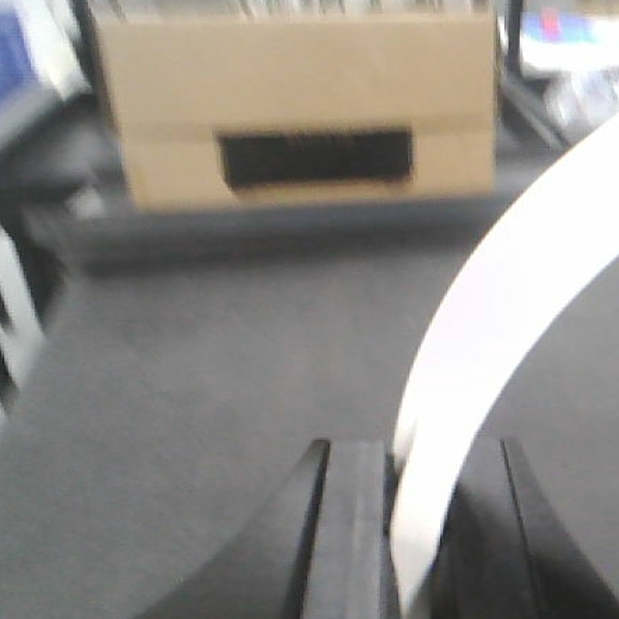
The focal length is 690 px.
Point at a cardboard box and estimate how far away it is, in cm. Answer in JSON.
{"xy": [227, 102], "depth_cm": 79.7}
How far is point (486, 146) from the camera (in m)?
0.871
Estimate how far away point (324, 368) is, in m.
0.689
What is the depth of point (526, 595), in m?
0.076
